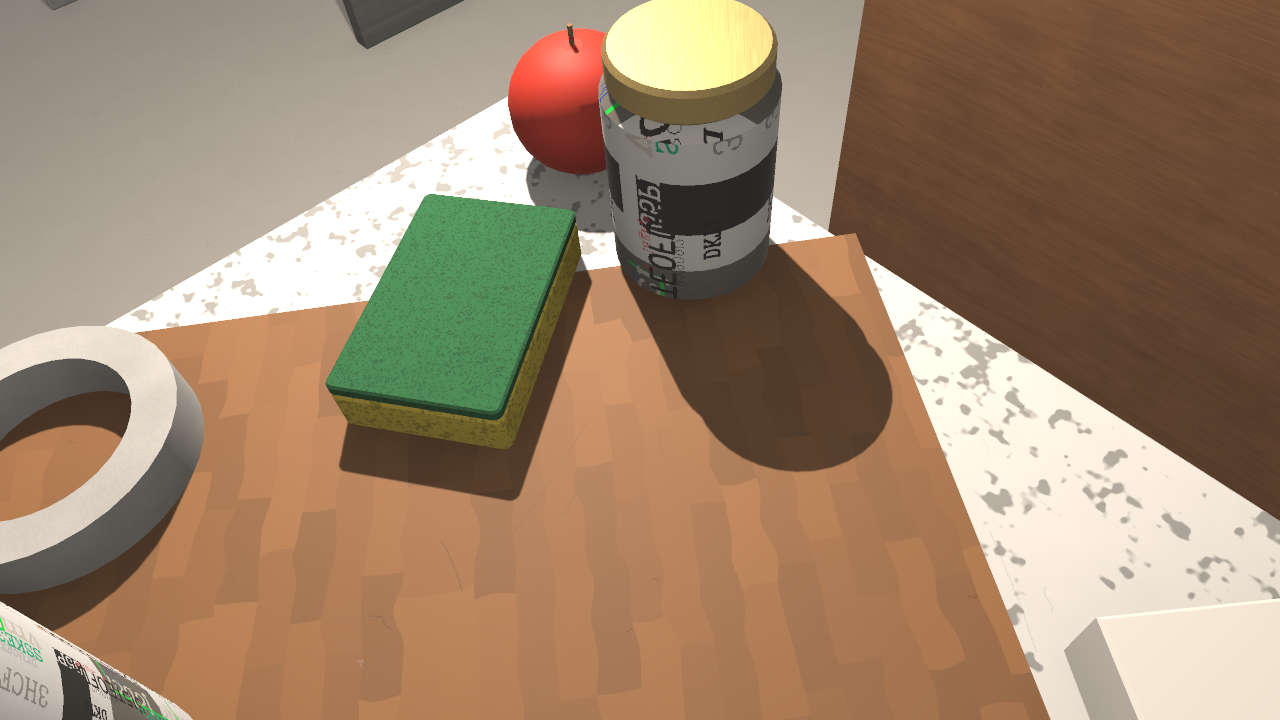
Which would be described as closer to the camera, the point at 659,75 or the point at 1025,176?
the point at 659,75

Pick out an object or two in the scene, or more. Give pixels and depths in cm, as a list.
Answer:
- jar [690, 143]: 32.0 cm

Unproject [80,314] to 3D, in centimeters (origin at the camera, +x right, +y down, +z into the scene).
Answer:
(-91.3, -7.4, 141.9)

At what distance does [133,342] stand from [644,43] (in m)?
0.248

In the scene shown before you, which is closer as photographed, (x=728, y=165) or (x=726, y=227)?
(x=728, y=165)

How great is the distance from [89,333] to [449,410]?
0.559ft

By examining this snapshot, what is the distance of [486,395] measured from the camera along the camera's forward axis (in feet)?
1.106

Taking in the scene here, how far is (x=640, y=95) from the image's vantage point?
31.3 centimetres

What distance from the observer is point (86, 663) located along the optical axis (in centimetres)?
23.8

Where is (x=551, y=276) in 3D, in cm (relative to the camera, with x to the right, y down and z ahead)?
(-3.8, -3.6, 37.4)

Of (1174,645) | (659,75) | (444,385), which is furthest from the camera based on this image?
(444,385)

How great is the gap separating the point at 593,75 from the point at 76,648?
299mm

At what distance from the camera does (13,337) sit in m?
1.397

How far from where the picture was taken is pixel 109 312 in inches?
55.82

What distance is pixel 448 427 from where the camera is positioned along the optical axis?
34.8 centimetres

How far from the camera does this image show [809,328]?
1.258 ft

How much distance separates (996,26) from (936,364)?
394 mm

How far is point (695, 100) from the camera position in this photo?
12.13 inches
